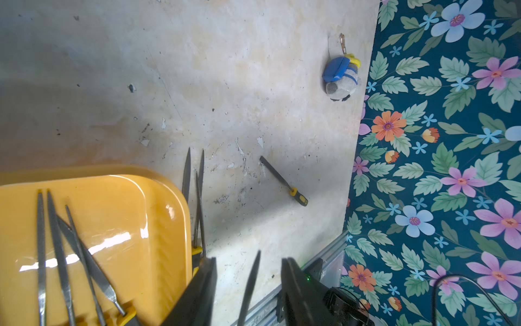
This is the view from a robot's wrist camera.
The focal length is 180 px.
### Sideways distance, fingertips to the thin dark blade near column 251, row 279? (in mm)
Left 5 mm.

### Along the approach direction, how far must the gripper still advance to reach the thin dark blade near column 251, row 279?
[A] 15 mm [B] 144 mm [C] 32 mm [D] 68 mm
B

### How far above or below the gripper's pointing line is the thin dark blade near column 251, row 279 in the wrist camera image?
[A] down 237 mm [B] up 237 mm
A

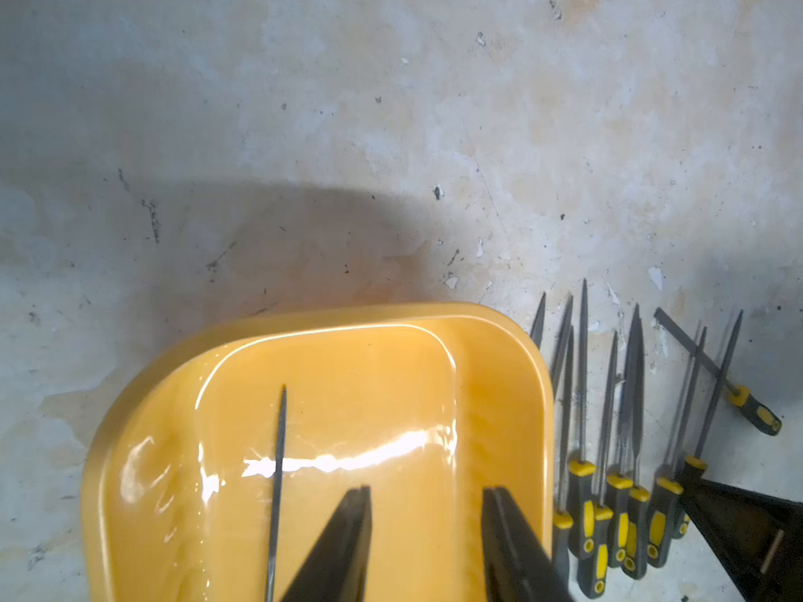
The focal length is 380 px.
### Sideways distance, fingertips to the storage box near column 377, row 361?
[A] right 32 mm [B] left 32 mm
B

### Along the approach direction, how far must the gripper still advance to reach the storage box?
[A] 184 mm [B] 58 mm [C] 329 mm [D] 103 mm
D

